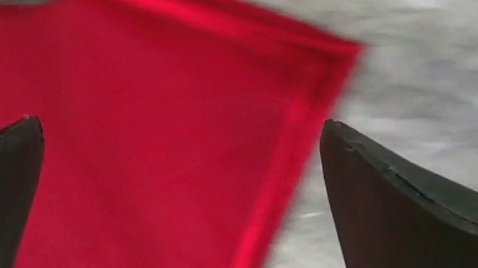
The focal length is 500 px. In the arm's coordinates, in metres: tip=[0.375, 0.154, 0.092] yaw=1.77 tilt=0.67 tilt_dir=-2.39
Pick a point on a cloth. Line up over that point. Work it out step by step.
Cloth: at (182, 99)
Spot straight below the gripper: (248, 66)
Gap right in the image ~ -0.033 m
Gap up in the image ~ -0.020 m
Image right, in the arm's axes = (cos(yaw), sin(yaw)) = (cos(1.77), sin(1.77)) = (-0.198, 0.980)
Image up, in the arm's axes = (-sin(yaw), cos(yaw)) = (-0.980, -0.198)
Move = gap right * image right + gap up * image up = -0.033 * (-0.198, 0.980) + (-0.020) * (-0.980, -0.198) = (0.026, -0.028) m
Target = tip + move = (0.375, 0.154) + (0.026, -0.028) = (0.401, 0.126) m
Length of the move = sqrt(0.026**2 + (-0.028)**2) = 0.038 m
Lined up before the move (within 0.02 m)? 0.038 >= 0.02, so no
